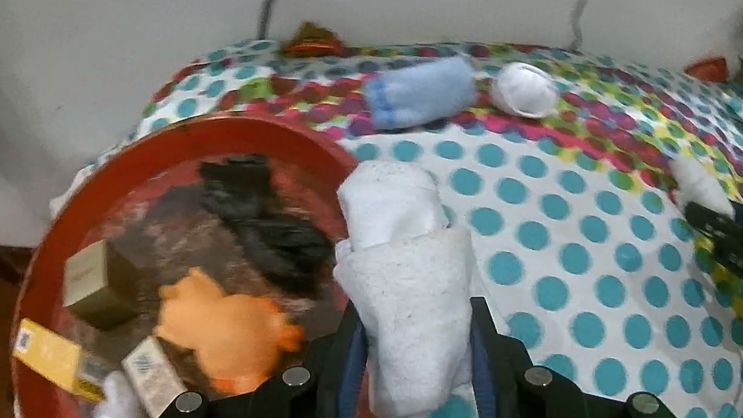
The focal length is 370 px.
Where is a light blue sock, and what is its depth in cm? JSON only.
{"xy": [419, 92], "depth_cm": 29.3}
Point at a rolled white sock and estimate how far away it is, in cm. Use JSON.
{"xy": [406, 269], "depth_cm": 10.1}
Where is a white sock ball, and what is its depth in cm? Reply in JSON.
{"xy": [523, 90], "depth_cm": 29.0}
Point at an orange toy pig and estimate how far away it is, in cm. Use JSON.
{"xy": [223, 334], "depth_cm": 15.6}
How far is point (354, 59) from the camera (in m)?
0.38
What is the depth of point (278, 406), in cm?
6.3
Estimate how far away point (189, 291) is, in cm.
16.7
